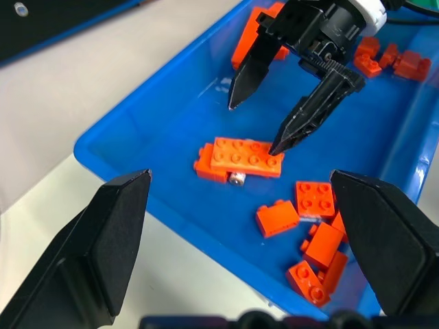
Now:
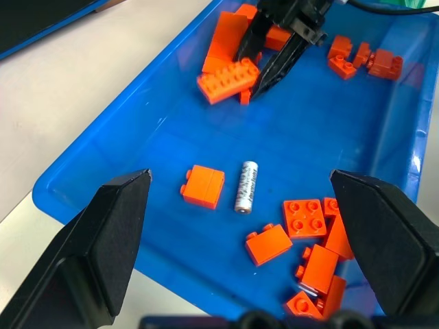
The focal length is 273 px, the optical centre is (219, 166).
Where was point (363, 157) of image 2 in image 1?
[379, 150]
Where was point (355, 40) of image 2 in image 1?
[383, 41]
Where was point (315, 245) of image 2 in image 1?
[321, 223]
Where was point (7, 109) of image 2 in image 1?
[56, 83]
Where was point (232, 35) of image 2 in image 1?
hidden
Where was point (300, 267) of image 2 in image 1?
[305, 241]
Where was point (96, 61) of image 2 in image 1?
[136, 47]
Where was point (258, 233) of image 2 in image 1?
[268, 206]
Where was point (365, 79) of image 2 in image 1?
[390, 79]
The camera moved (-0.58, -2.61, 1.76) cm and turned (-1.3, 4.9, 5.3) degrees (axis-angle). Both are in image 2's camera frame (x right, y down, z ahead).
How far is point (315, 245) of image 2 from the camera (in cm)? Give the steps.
Same point in image 1: (321, 223)
Lens distortion: small
With the camera's turn undone = (321, 223) rotated by (1.3, -4.9, -5.3) degrees = (299, 207)
Disparity in y = 207 − 245 = -38 px
Pixels from centre = 207 − 166 = 41 px
Depth = (focal length × move down − pixels from centre × move ahead) / disparity = (273 × (-2.61) − 41 × 1.76) / (-38) = (-712.53 − 72.16) / (-38) = -784.69 / (-38) = 20.6 cm
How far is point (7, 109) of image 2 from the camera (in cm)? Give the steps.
Same point in image 1: (56, 83)
Lens distortion: too large to triangulate
Estimated depth ≈ 28.4 cm
